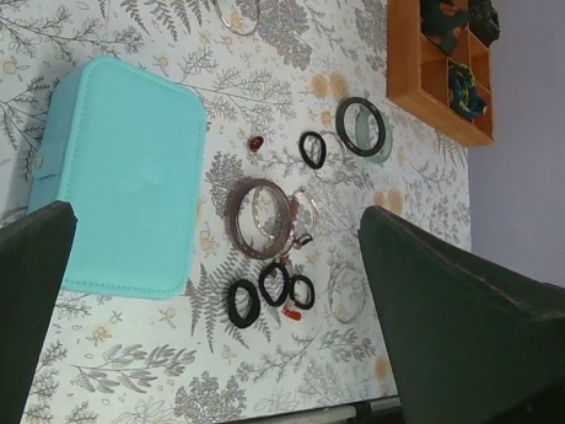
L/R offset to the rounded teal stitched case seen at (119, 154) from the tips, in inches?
left by 2.5 inches

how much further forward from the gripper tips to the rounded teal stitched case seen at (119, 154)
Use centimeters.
12.3 centimeters

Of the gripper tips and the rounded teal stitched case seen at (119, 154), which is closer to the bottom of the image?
the gripper tips

